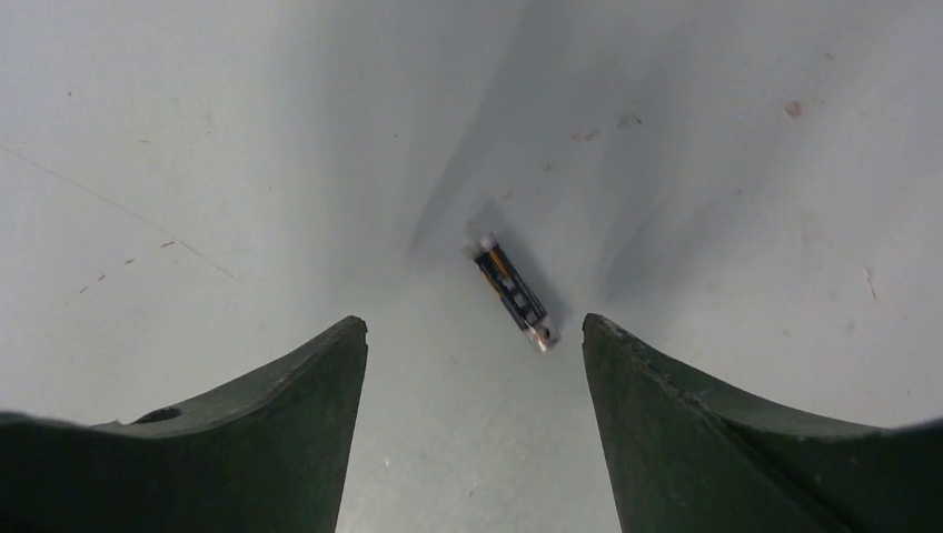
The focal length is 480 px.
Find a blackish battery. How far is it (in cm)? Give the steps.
Location: (518, 299)
Edges: (477, 239), (552, 347)
Size in pixels = sqrt((552 - 477)^2 + (347 - 239)^2) = 131 px
Physical size: about 4.4 cm
Distance = focal length * physical size / size in pixels = 480 * 4.4 / 131 = 16.1 cm
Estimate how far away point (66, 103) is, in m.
0.173
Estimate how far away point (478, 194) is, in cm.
15.7
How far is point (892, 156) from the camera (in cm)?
13.6
